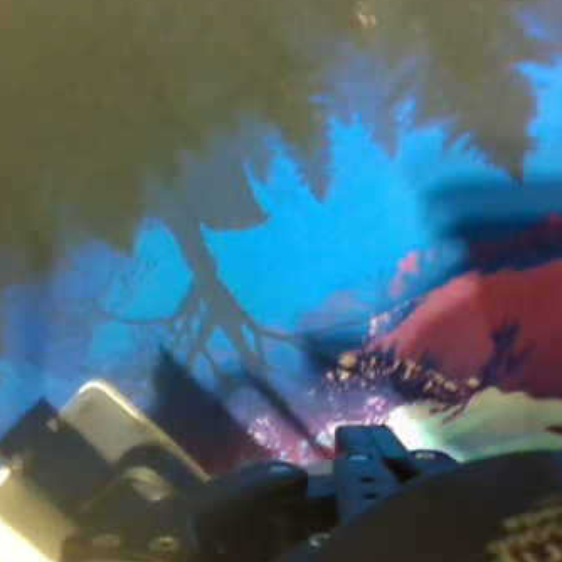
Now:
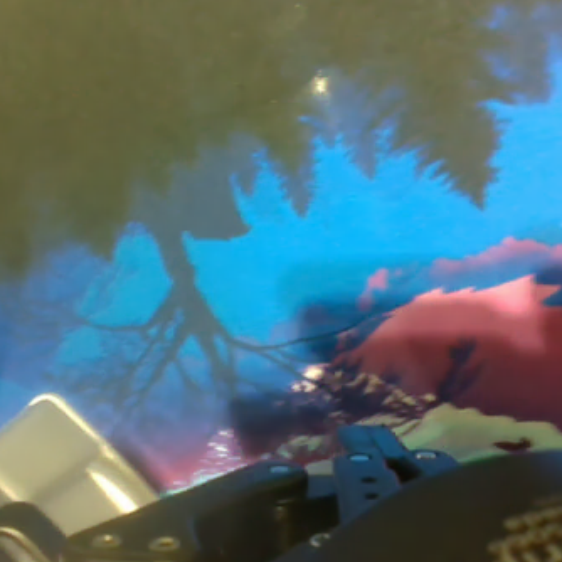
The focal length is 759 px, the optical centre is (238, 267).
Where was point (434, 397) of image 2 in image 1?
[478, 382]
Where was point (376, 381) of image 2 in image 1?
[413, 366]
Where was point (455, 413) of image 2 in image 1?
[501, 397]
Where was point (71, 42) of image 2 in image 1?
[70, 34]
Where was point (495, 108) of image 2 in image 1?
[531, 71]
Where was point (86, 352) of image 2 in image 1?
[117, 346]
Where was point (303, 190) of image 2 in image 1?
[321, 174]
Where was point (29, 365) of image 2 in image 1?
[64, 361]
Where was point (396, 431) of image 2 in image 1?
[435, 418]
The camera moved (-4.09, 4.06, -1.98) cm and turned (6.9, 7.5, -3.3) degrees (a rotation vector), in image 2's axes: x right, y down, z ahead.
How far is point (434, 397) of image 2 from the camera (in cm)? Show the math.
In image 1: (478, 382)
Lens distortion: small
Without the rotation = (478, 382) rotated by (-6.9, -7.5, 3.3) degrees = (368, 483)
Disparity in y = 483 − 397 = 86 px
Pixels from centre = 483 − 267 = 216 px
Depth = (focal length × move down − pixels from centre × move ahead) / disparity = (759 × 4.06 − 216 × (-1.98)) / 86 = (3081.54 − (-427.68)) / 86 = 3509.22 / 86 = 40.8 cm
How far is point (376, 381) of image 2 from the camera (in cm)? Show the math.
In image 1: (413, 366)
Lens distortion: small
Without the rotation = (413, 366) rotated by (-6.9, -7.5, 3.3) degrees = (305, 465)
Disparity in y = 465 − 381 = 84 px
Pixels from centre = 465 − 267 = 198 px
Depth = (focal length × move down − pixels from centre × move ahead) / disparity = (759 × 4.06 − 198 × (-1.98)) / 84 = (3081.54 − (-392.04)) / 84 = 3473.58 / 84 = 41.4 cm
